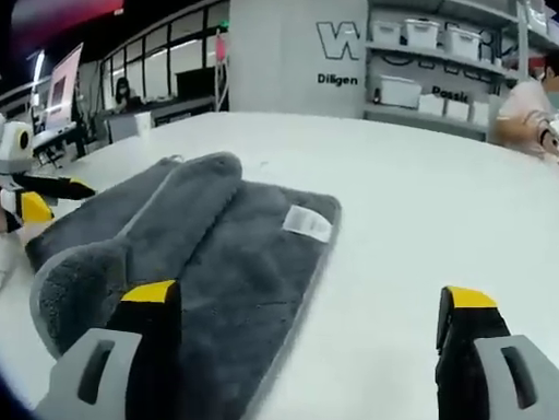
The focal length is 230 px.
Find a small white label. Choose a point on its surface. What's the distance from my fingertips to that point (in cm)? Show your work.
Where the fingertips would meet: at (322, 277), depth ≈ 12.8 cm
Small white label: at (301, 221), depth ≈ 24.5 cm
Ahead = object depth - fingertip depth = 24.5 - 12.8 = 11.7 cm
Right of the fingertips ≈ -1.3 cm
Down from the fingertips ≈ -1.4 cm
Distance = sqrt(ahead^2 + right^2 + down^2) = sqrt(11.7^2 + (-1.3)^2 + (-1.4)^2) = 11.9 cm
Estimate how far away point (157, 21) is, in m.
3.083
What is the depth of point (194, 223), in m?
0.230
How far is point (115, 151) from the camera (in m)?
0.554
